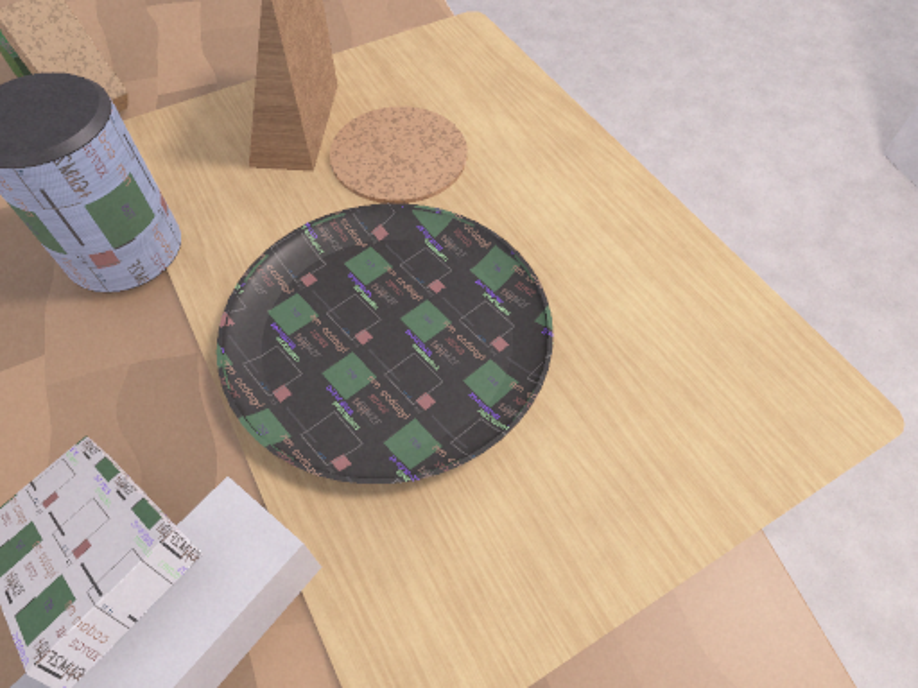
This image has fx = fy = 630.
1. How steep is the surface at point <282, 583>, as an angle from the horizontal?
90°.
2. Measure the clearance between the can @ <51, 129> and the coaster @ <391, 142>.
11 centimetres.
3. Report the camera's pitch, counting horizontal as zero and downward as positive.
58°.
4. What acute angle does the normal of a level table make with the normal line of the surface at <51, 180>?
90°.
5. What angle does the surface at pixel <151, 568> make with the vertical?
30°.
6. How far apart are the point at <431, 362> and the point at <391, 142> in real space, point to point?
19 centimetres.
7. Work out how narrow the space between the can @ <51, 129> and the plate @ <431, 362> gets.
6 centimetres.
